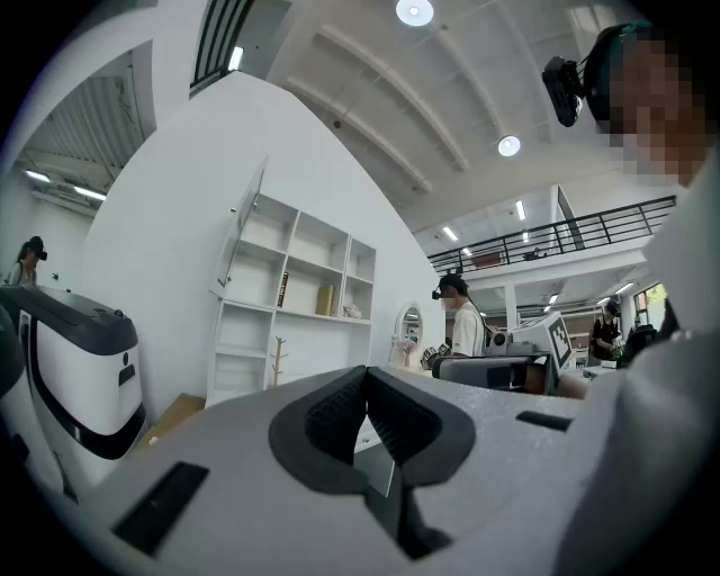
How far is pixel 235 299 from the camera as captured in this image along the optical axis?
0.71m

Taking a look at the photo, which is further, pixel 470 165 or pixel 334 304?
pixel 470 165

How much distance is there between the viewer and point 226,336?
81.5 centimetres

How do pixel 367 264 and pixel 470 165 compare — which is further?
pixel 470 165

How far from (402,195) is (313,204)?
15.371 feet

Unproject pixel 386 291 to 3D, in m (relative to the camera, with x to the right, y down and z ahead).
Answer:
(0.244, 0.074, 1.778)

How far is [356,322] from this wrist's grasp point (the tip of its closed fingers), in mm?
1060

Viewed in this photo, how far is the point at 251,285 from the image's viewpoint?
95.9 centimetres

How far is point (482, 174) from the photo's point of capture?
3.96 meters

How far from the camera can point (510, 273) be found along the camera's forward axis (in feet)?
10.54

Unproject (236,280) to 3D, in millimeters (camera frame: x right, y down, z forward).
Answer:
(-778, -26, 902)

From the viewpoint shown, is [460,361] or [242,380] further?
[242,380]

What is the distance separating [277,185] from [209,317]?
1.07 meters

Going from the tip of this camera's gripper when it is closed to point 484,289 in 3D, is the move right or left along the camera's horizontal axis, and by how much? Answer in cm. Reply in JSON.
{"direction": "right", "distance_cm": 300.9}

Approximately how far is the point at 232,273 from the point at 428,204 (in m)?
5.97

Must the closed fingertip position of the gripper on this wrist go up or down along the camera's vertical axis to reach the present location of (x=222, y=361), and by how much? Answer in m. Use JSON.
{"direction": "down", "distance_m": 0.401}

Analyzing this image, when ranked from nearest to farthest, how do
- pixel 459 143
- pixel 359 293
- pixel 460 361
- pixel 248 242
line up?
pixel 460 361
pixel 248 242
pixel 359 293
pixel 459 143

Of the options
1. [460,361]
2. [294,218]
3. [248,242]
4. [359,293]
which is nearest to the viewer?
[460,361]

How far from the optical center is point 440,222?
495.6 cm

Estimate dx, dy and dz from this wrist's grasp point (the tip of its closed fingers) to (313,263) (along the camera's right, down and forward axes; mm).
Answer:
(-317, -184, 908)

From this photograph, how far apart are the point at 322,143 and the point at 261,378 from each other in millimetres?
2173

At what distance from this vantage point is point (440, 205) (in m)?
5.03

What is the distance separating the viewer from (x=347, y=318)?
110.7cm

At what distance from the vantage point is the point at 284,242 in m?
1.07

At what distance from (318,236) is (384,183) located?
4.38 meters

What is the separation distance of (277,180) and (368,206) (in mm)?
988

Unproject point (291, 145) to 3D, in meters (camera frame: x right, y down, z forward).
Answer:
(-0.665, -1.299, 1.247)
